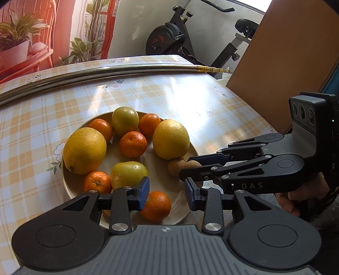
### Is pixel [131, 93] or the exercise bike located at [169, 40] the nearer one? Answer in JSON.
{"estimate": "pixel [131, 93]"}

### please estimate depth for the cream plate located at [69, 190]
Answer in mm. Answer in JSON.
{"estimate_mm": 151}

### Could you estimate how far the mandarin located at [156, 206] is from the camera in mm? Answer in JSON.
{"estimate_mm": 155}

### For the log: distance between the exercise bike located at [169, 40] and the cream plate located at [69, 190] in mm? Answer in JSON.
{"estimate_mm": 1296}

### Work out whether pixel [36, 119] or the long metal pole located at [106, 71] is the more distant one. Answer in JSON.
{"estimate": "long metal pole located at [106, 71]"}

### Given the brown board located at [286, 63] and pixel [222, 55], return the one closer to the camera. Answer in JSON.
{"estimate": "brown board located at [286, 63]"}

### Pixel [171, 192] is how far from the camera in mm? Answer in JSON.
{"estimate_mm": 211}

### How far is pixel [68, 187] from where the picture was taken in mm? Answer in JSON.
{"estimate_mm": 148}

